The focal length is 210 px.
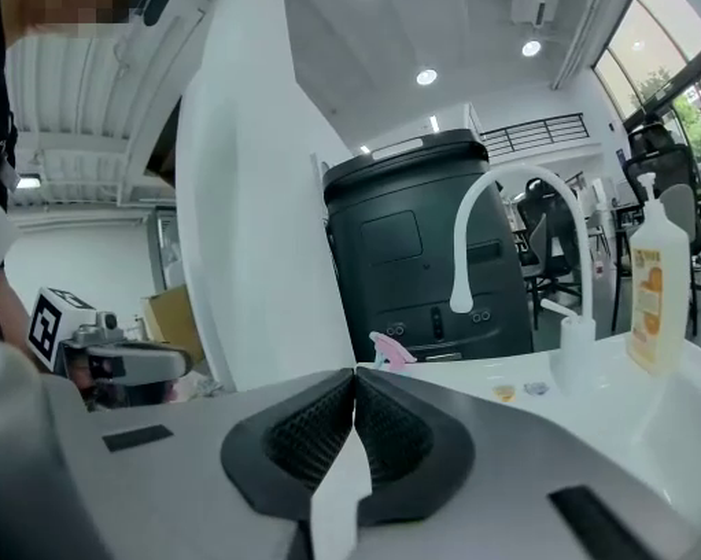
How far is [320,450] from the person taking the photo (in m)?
0.081

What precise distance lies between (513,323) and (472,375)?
25.2 centimetres

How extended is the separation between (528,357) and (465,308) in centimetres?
23.8

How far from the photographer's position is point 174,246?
1583 millimetres

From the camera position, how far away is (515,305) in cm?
46.9

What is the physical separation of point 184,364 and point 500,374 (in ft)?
1.550

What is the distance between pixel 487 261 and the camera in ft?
1.540

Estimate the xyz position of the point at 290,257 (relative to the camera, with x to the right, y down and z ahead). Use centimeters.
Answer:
(-12.6, -4.6, 42.1)

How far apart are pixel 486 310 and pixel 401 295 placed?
230 millimetres

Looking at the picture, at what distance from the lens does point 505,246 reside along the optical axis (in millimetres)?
461

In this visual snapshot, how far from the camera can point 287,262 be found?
1.355 ft

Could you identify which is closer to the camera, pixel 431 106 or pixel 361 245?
pixel 361 245

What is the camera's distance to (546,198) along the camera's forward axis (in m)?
1.172

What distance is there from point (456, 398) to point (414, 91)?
6.169m

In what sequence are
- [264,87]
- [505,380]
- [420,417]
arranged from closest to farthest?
[420,417] < [505,380] < [264,87]

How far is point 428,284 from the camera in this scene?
0.516 meters

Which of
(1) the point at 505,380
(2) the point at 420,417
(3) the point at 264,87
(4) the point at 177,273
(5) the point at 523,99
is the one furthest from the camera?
(5) the point at 523,99

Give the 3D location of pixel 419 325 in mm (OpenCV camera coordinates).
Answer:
(184, 126, 540)

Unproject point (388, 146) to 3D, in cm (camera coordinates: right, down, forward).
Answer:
(9.3, -32.8, 44.5)

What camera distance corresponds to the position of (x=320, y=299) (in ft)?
1.586

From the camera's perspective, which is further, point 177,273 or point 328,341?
point 177,273

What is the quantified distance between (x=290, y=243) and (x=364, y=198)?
25.4 centimetres

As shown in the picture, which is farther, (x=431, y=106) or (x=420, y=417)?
(x=431, y=106)
